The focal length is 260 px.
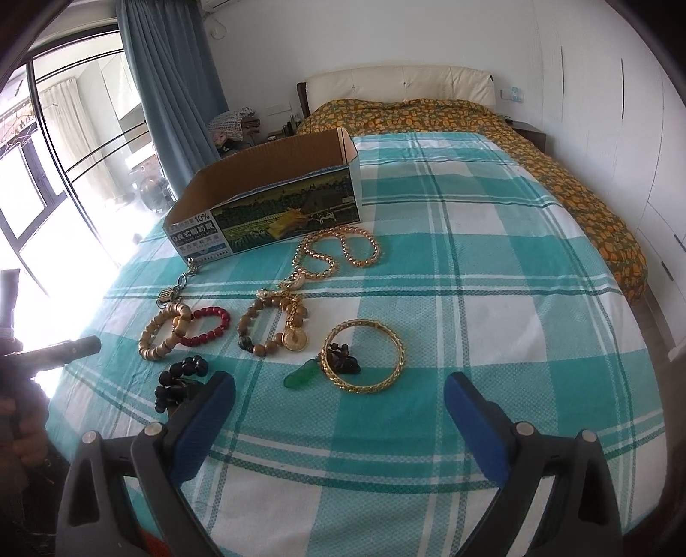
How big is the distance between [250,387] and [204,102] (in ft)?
8.919

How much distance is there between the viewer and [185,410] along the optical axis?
82mm

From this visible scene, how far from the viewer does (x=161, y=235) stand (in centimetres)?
48.6

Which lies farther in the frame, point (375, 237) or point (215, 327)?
point (375, 237)

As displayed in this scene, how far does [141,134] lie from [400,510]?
2.382 metres

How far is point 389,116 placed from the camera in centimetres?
163.1

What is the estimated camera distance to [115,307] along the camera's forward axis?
1.146 feet

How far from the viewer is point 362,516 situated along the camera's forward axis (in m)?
0.128

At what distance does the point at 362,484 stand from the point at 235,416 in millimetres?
118

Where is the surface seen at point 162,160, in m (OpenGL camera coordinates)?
(-1.218, 0.948, -1.349)

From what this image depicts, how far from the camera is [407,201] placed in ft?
1.177

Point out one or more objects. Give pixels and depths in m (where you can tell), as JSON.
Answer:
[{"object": "orange patterned quilt", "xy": [557, 171]}, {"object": "box", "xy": [274, 201], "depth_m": 0.307}, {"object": "green pendant", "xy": [300, 375], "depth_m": 0.209}, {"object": "gold bead necklace", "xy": [347, 248]}, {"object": "gold bangle", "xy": [392, 362]}, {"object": "gold coin charm", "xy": [294, 339], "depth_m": 0.229}]

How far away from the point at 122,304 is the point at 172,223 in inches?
7.20

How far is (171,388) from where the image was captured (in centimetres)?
18.2

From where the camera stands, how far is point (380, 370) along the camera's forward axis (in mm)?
203

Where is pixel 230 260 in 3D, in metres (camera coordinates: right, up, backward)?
(-0.153, 0.051, -0.351)

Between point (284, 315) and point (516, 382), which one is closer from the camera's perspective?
point (516, 382)

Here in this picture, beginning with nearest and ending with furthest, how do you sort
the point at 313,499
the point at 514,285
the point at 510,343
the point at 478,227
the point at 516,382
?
1. the point at 313,499
2. the point at 516,382
3. the point at 510,343
4. the point at 514,285
5. the point at 478,227
